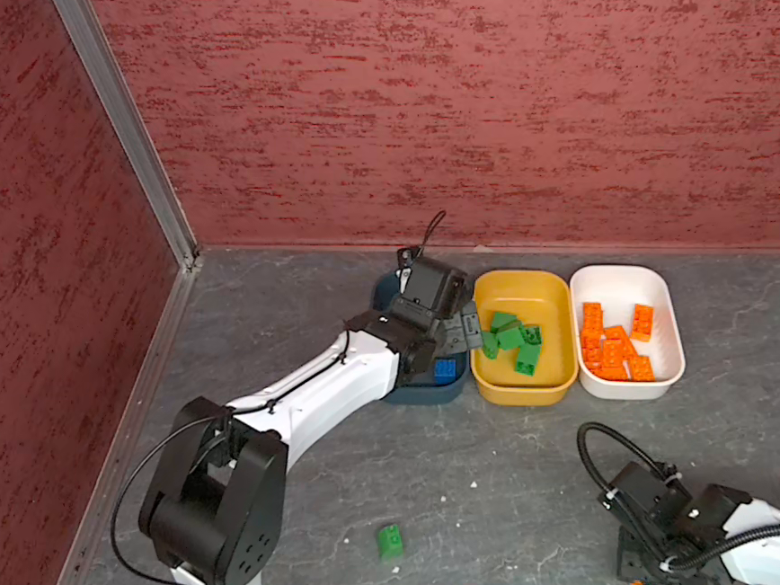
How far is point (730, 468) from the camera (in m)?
0.967
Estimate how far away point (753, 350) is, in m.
1.100
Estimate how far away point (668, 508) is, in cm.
68.7
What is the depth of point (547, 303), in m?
1.147
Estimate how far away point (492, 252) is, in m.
1.251
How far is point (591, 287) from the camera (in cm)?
112.3
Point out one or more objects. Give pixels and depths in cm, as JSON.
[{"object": "orange long lego brick", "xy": [639, 368], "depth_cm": 104.6}, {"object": "white plastic bin", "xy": [620, 289], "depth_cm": 112.5}, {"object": "teal plastic bin", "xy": [425, 379], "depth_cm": 102.0}, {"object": "yellow plastic bin", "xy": [541, 299], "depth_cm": 113.9}]
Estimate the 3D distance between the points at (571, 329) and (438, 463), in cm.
29.8
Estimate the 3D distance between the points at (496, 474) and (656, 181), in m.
0.578
